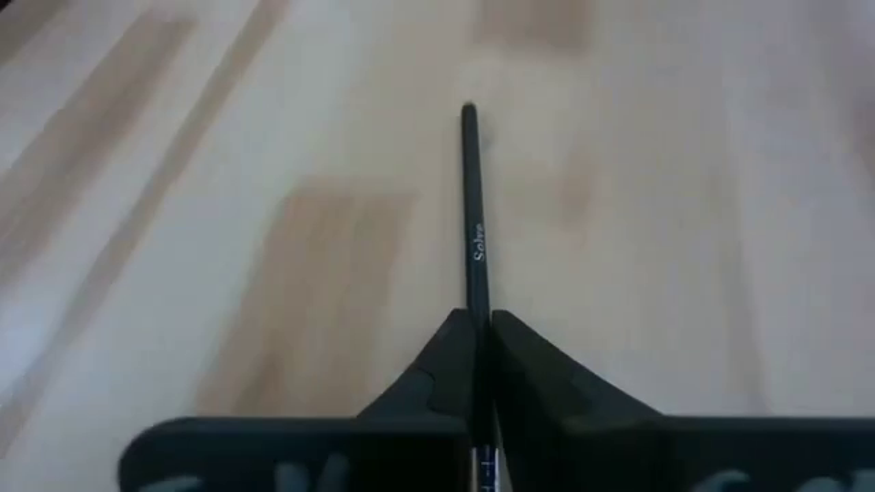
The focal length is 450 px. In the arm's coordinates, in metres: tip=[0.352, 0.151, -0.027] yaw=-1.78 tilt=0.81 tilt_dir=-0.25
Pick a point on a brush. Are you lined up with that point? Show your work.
Brush: pixel (473, 234)
Where the gripper would land if it went straight down: (482, 323)
Error right in the picture ≈ -0.002 m
Error up in the picture ≈ 0.019 m
Picture right, in the arm's axes = (cos(yaw), sin(yaw)) = (cos(-1.78), sin(-1.78)) = (-0.208, -0.978)
Picture up, in the arm's axes = (-sin(yaw), cos(yaw)) = (0.978, -0.208)
Move = error right * picture right + error up * picture up = -0.002 * (-0.208, -0.978) + 0.019 * (0.978, -0.208) = (0.019, -0.002) m
New position = tip + move = (0.352, 0.151) + (0.019, -0.002) = (0.371, 0.149) m
Length of the move = sqrt(0.019^2 + (-0.002)^2) = 0.019 m
Lined up (within 0.02 m)? 0.019 < 0.02, so yes
